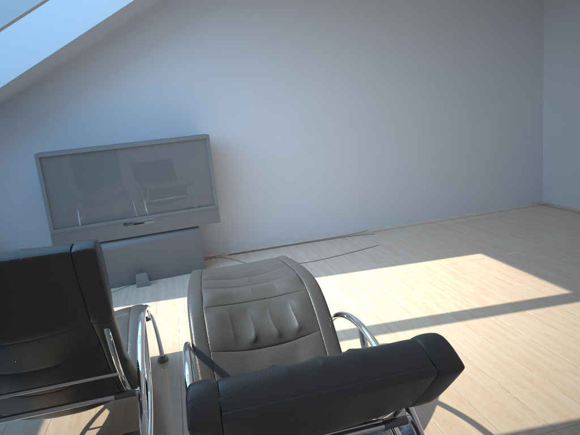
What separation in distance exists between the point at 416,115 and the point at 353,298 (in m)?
2.92

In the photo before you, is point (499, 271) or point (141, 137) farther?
point (141, 137)

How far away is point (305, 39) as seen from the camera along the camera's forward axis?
5724 mm

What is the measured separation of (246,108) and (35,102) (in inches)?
86.4

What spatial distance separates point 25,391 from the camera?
6.54ft

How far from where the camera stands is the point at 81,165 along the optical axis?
4.95 m

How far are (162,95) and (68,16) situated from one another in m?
1.22

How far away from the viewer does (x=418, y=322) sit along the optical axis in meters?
3.70

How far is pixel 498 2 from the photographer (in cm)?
618

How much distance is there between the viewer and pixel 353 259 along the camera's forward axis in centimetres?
532

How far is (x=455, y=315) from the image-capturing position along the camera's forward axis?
3.75 meters

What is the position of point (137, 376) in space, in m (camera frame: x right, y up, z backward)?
(-0.67, -0.70, -2.20)

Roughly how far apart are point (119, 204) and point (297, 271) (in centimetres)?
290

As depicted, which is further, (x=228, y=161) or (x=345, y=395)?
(x=228, y=161)

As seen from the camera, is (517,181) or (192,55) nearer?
(192,55)

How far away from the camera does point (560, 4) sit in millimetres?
6066

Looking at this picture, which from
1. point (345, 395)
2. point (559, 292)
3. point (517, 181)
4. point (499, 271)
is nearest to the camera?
point (345, 395)

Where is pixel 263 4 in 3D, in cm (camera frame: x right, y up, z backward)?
(-30, 235, -555)

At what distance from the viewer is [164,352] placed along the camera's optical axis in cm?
364

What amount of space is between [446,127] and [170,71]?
3411 millimetres

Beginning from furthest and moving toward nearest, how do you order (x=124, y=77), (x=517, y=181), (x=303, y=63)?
(x=517, y=181) → (x=303, y=63) → (x=124, y=77)

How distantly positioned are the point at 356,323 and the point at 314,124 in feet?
13.2

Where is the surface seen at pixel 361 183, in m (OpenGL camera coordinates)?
(0.88, 0.42, -6.20)
